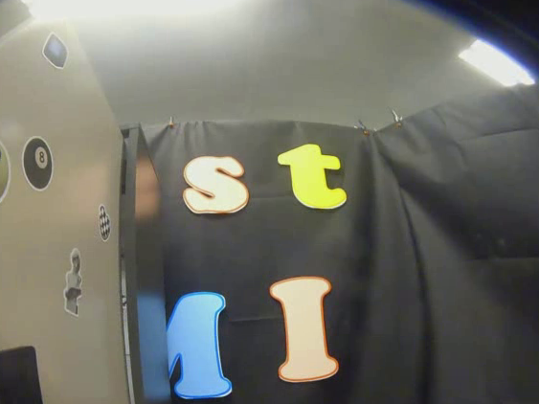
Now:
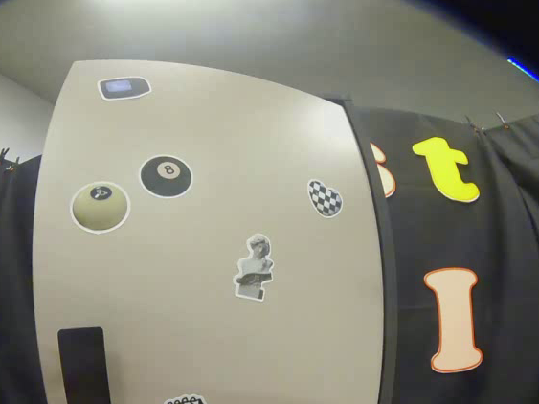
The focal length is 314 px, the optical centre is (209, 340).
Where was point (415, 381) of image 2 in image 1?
[261, 390]
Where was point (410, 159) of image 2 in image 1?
[272, 169]
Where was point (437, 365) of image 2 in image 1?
[285, 375]
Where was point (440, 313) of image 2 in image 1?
[287, 323]
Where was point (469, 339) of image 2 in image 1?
[321, 348]
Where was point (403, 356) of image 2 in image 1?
[246, 366]
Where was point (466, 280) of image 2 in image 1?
[318, 288]
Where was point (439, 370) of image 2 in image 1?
[289, 379]
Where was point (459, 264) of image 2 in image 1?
[311, 273]
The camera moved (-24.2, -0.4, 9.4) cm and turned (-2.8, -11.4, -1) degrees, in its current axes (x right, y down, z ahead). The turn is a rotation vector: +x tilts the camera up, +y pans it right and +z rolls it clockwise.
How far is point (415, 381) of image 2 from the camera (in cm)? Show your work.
Match in image 1: (261, 390)
Lens distortion: too large to triangulate
Depth by eye: about 70.0 cm
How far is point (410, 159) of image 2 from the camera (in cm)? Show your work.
Match in image 1: (272, 169)
Lens distortion: too large to triangulate
Depth by eye: about 63.0 cm
